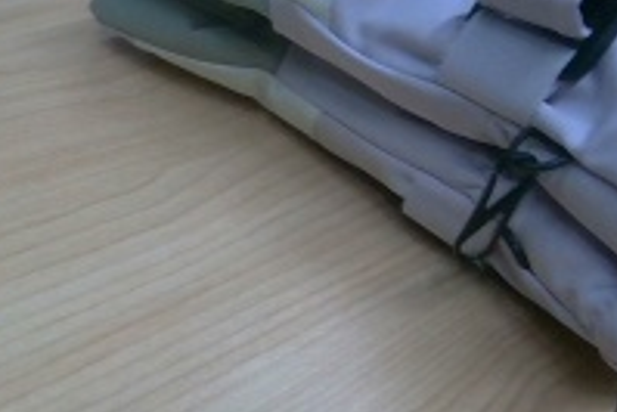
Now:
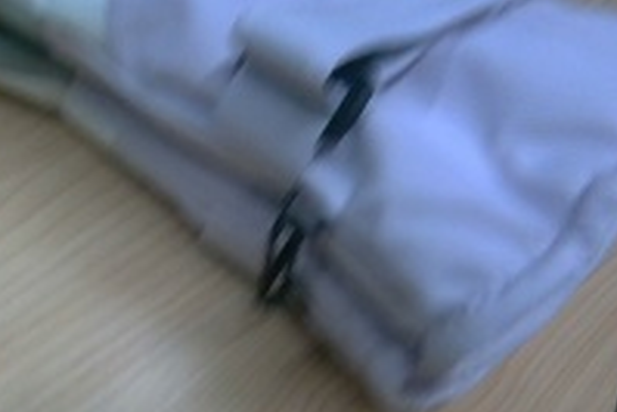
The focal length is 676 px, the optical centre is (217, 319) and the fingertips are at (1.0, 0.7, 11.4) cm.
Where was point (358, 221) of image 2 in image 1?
[604, 149]
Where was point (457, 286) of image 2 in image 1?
out of view
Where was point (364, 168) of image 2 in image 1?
[609, 102]
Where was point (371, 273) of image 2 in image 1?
out of view
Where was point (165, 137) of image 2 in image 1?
[381, 100]
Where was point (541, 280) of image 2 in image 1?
out of view
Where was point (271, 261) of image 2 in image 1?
[482, 211]
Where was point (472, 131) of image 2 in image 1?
out of view
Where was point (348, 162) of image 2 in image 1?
[589, 100]
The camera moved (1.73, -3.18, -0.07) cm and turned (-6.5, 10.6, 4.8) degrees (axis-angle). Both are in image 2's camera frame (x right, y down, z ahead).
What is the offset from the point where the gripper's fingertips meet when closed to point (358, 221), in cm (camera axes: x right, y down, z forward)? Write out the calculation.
Match in image 1: (604, 149)
Lens distortion: small
Corrected for the turn = (604, 149) rotated by (6.5, -10.6, -4.8) degrees = (445, 56)
Shift in y = 56 − 221 = -165 px
Pixels from centre = 56 − 319 = -263 px
Depth = (focal length × move down − pixels from centre × move ahead) ÷ shift = (676 × (-3.18) − (-263) × (-0.07)) ÷ (-165) = (-2149.68 − 18.41) ÷ (-165) = -2168.09 ÷ (-165) = 13.1 cm
Right of the camera = (x − centre x) × depth ÷ focal length = (358 − 217) × 13.1 ÷ 676 = 2.7 cm
Down from the camera = (y − centre y) × depth ÷ focal length = (221 − 319) × 13.1 ÷ 676 = -1.9 cm
From the fingertips = (right, down, depth) − fingertips = (2.7, -1.9, 13.1) − (1.0, 0.7, 11.4) = (1.7, -2.6, 1.7) cm
Between the fingers? no
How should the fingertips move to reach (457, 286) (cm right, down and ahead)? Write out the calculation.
Match in image 1: out of view, so can't triangulate
Depth by eye ≈ 12.2 cm
Right of the camera = (x − centre x) × depth ÷ focal length = (457 − 217) × 12.2 ÷ 676 = 4.3 cm
Down from the camera = (y − centre y) × depth ÷ focal length = (286 − 319) × 12.2 ÷ 676 = -0.6 cm
From the fingertips = (right, down, depth) − fingertips = (4.3, -0.6, 12.2) − (1.0, 0.7, 11.4) = (3.3, -1.3, 0.8) cm
Between the fingers? maybe
